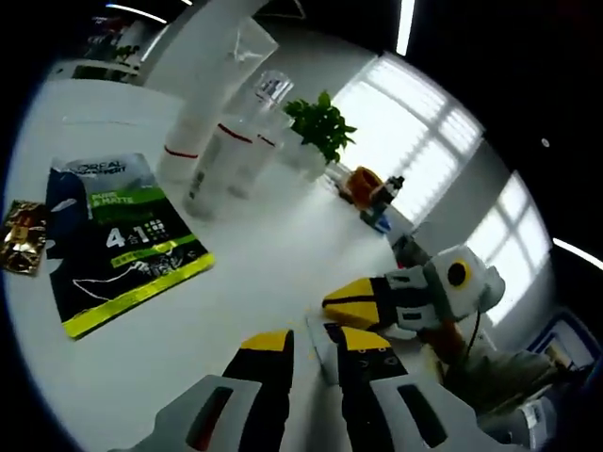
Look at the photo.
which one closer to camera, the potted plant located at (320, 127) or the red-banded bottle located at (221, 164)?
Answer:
red-banded bottle
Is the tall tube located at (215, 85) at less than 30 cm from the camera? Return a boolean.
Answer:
true
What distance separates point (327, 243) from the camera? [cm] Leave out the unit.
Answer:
33
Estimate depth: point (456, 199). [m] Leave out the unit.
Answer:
1.89
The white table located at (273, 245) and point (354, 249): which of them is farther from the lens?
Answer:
point (354, 249)
